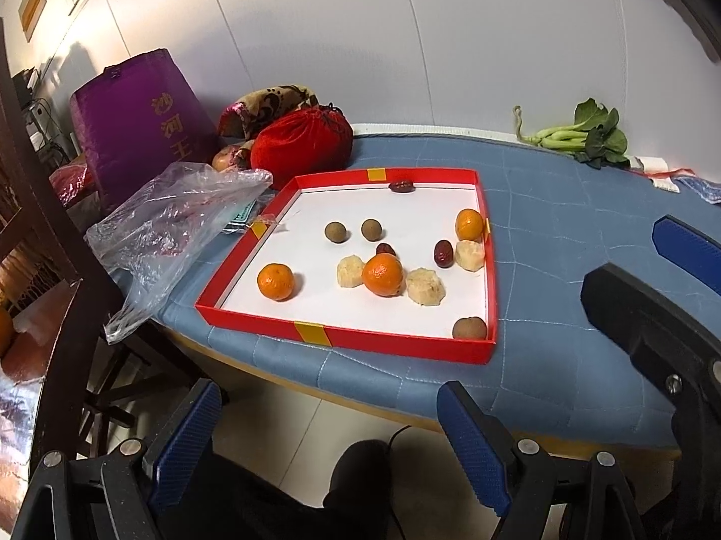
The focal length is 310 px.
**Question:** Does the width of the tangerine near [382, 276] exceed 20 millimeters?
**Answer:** Yes.

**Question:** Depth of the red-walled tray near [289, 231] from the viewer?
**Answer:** About 37.1 centimeters.

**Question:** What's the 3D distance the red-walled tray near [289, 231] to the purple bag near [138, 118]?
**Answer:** About 34.1 centimeters.

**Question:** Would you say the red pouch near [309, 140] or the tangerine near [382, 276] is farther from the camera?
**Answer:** The red pouch.

